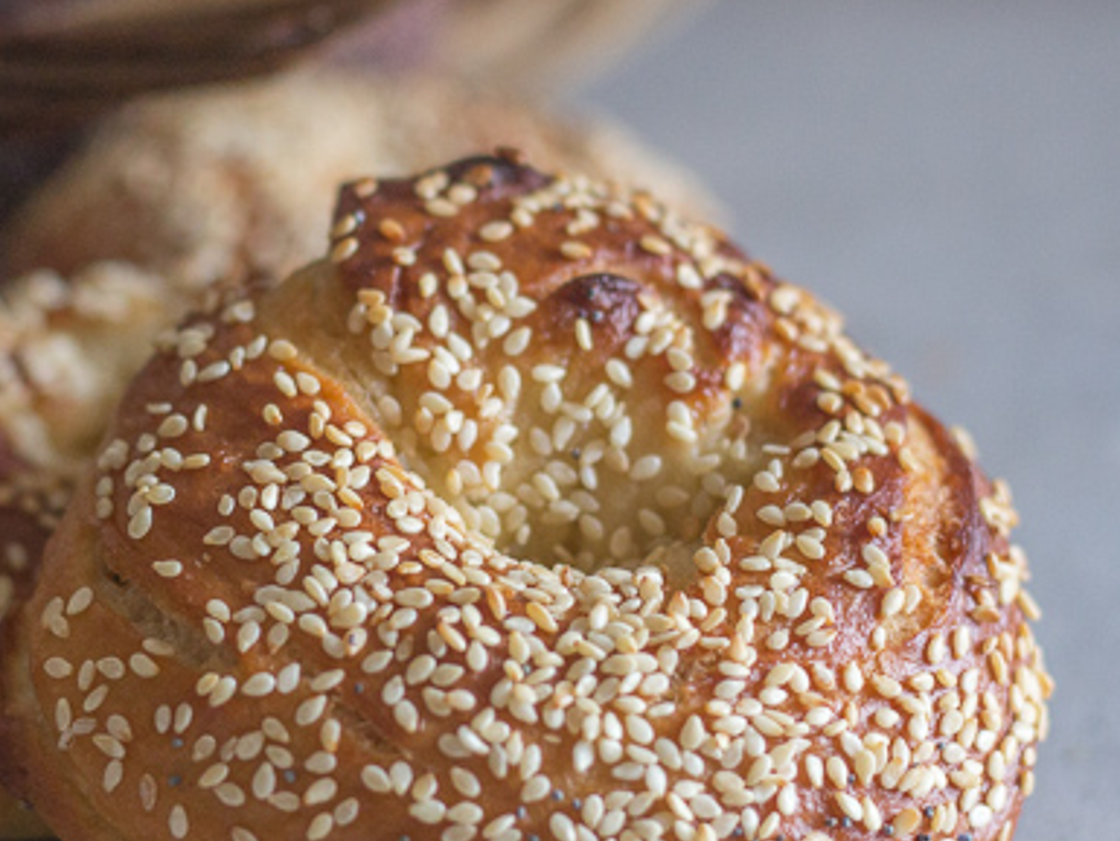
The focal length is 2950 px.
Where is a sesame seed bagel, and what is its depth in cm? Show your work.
Pixel: (536, 621)
Opposite edges: (48, 551), (1042, 699)
Span in pixels = √((1042 − 48)² + (699 − 551)²) = 1005 px
True span ≈ 9.6 cm
Distance from the camera = focal length × true span / span in pixels = 2950 × 9.6 / 1005 = 28.2 cm
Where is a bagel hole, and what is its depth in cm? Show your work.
Pixel: (618, 493)
Opposite edges: (469, 522), (760, 461)
Span in pixels = √((760 − 469)² + (522 − 461)²) = 297 px
True span ≈ 3.0 cm
Distance from the camera = focal length × true span / span in pixels = 2950 × 3.0 / 297 = 29.8 cm
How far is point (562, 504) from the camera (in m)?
0.296
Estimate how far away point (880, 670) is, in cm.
28.0
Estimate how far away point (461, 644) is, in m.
0.272
